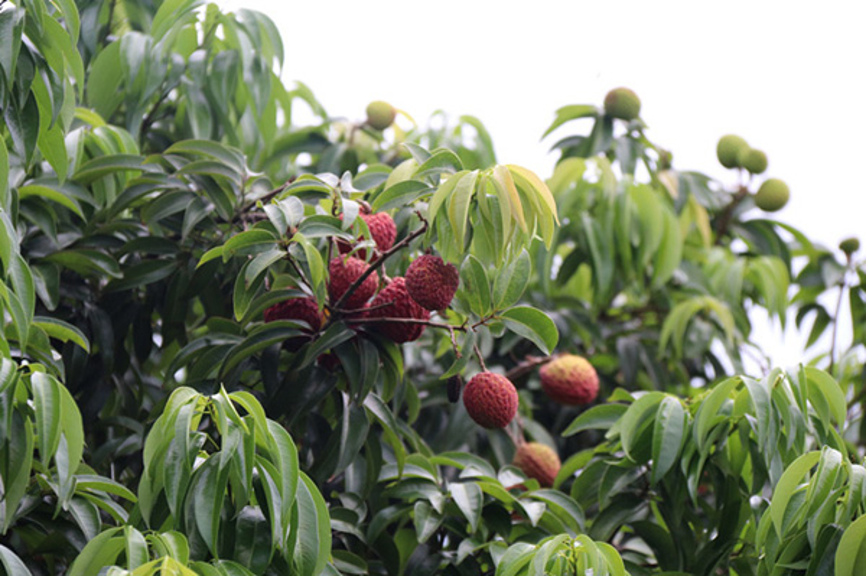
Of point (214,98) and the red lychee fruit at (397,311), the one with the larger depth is point (214,98).
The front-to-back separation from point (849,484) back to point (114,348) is 20.3 centimetres.
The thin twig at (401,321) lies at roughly 86.1 centimetres from the camera.
